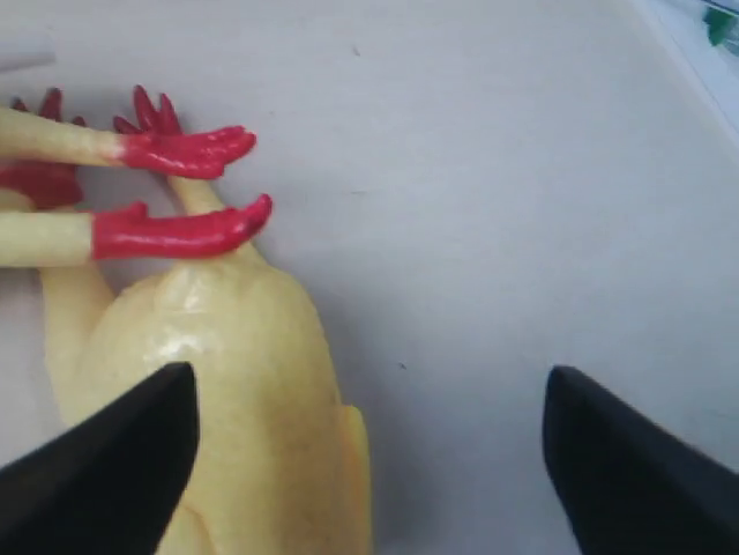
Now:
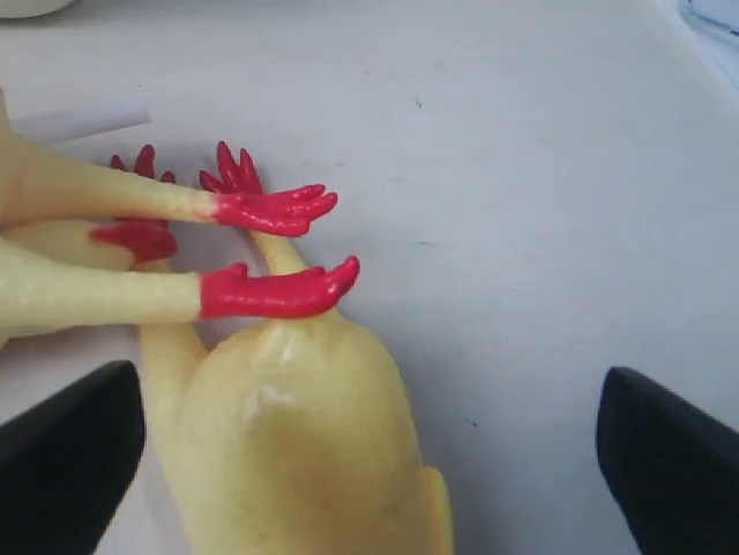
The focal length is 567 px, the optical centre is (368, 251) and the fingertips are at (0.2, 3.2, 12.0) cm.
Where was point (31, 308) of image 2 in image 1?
out of view
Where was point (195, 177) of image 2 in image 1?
[109, 123]
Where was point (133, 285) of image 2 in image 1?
[14, 223]
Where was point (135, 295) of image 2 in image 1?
[17, 234]
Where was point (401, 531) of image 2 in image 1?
[313, 468]
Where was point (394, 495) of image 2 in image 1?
[306, 433]
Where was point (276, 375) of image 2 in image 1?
[180, 316]
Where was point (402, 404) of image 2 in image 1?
[318, 342]
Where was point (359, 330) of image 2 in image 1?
[276, 273]
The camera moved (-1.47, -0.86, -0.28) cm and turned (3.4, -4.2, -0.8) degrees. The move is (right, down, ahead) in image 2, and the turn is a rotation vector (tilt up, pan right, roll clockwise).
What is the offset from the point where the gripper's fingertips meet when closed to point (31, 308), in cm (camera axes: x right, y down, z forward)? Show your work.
In image 1: out of view, so can't triangulate
Depth by eye ≈ 14.8 cm
Right of the camera = (x - centre x) * depth / focal length = (31 - 368) * 14.8 / 567 = -8.8 cm
Down from the camera = (y - centre y) * depth / focal length = (308 - 251) * 14.8 / 567 = 1.5 cm
Offset = (right, down, depth) - fingertips = (-8.8, 1.5, 14.8) - (0.2, 3.2, 12.0) = (-9.0, -1.7, 2.8) cm
Would the fingertips close on that exact spot? no
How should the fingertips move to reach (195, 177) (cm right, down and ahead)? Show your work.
In image 1: (109, 123)
Lens distortion: small
Corrected for the turn = (109, 123) rotated by (-3.4, 4.2, 0.8) degrees = (162, 158)
Shift in x = 162 - 195 = -33 px
Pixels from centre = 162 - 368 = -206 px
Depth = (focal length * move right - pixels from centre * move ahead) / shift = (567 * (-1.47) - (-206) * (-0.28)) / (-33) = (-833.49 - 57.68) / (-33) = -891.17 / (-33) = 27.0 cm
Right of the camera = (x - centre x) * depth / focal length = (195 - 368) * 27.0 / 567 = -8.2 cm
Down from the camera = (y - centre y) * depth / focal length = (177 - 251) * 27.0 / 567 = -3.5 cm
Offset = (right, down, depth) - fingertips = (-8.2, -3.5, 27.0) - (0.2, 3.2, 12.0) = (-8.4, -6.7, 15.0) cm
Would the fingertips close on that exact spot? no
